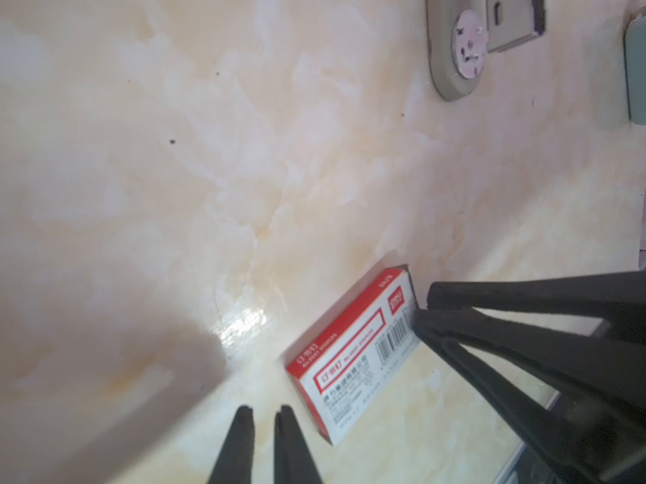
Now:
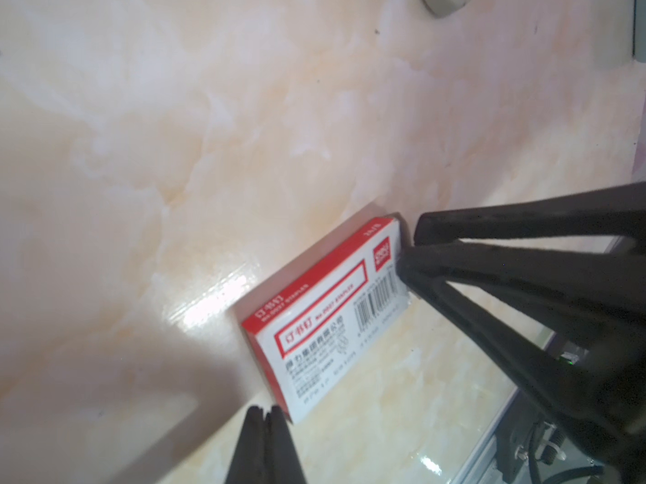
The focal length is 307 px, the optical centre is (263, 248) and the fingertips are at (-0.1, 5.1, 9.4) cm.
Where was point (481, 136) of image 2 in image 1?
[489, 189]
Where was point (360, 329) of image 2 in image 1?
[382, 364]
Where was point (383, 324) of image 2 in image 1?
[402, 357]
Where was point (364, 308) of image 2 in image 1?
[384, 346]
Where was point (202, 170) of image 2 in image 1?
[280, 214]
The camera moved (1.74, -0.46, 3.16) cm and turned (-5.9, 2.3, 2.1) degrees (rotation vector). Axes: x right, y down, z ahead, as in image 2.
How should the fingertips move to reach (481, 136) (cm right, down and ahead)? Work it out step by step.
Same point in image 1: (489, 189)
Lens distortion: small, but non-square pixels can throw off triangulation
Depth ≈ 16.1 cm
Right of the camera ≈ 11.5 cm
Down from the camera ≈ -5.5 cm
From the fingertips = (right, down, depth) - fingertips = (11.5, -5.5, 16.1) - (-0.1, 5.1, 9.4) = (11.6, -10.6, 6.7) cm
Between the fingers? no
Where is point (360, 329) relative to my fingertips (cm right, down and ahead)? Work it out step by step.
Same point in image 1: (382, 364)
Lens distortion: small, but non-square pixels can throw off triangulation
Depth ≈ 11.8 cm
Right of the camera ≈ 3.8 cm
Down from the camera ≈ 2.9 cm
From the fingertips = (right, down, depth) - fingertips = (3.8, 2.9, 11.8) - (-0.1, 5.1, 9.4) = (3.9, -2.2, 2.4) cm
Between the fingers? no
